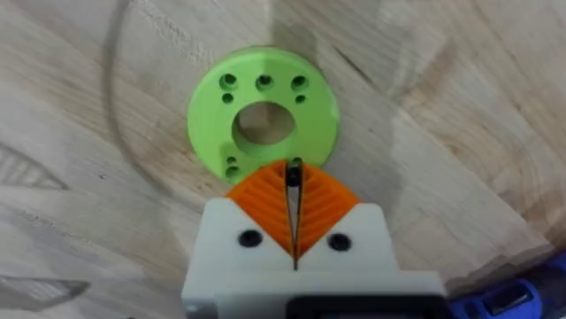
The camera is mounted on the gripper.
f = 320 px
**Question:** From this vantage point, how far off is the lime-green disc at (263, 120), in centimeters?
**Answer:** Looks like 20.3 centimeters.

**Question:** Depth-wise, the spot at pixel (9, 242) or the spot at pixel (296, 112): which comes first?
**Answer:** The spot at pixel (296, 112) is nearer.

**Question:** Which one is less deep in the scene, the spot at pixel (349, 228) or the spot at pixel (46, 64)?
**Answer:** The spot at pixel (349, 228) is the nearer one.

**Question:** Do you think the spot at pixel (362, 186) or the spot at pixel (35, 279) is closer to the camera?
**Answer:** The spot at pixel (362, 186) is the nearer one.

